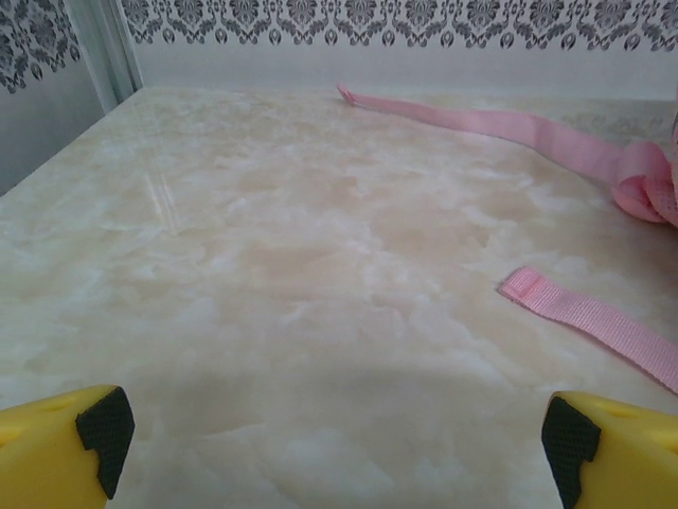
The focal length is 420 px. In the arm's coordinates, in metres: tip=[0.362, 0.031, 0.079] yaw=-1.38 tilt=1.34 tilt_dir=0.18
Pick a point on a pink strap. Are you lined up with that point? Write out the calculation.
Pink strap: at (525, 286)
Where the gripper would land if it went straight down: below the picture
Error right in the picture: about 0.100 m
Error up in the picture: about 0.106 m
Picture right, in the arm's axes = (cos(yaw), sin(yaw)) = (cos(-1.38), sin(-1.38)) = (0.190, -0.982)
Picture up, in the arm's axes = (-sin(yaw), cos(yaw)) = (0.982, 0.190)
Move = error right * picture right + error up * picture up = 0.100 * (0.190, -0.982) + 0.106 * (0.982, 0.190) = (0.123, -0.078) m
Goal = tip + move = (0.362, 0.031) + (0.123, -0.078) = (0.485, -0.047) m
Length of the move = sqrt(0.123^2 + (-0.078)^2) = 0.146 m
Lined up (within 0.02 m)? 0.146 >= 0.02, so no
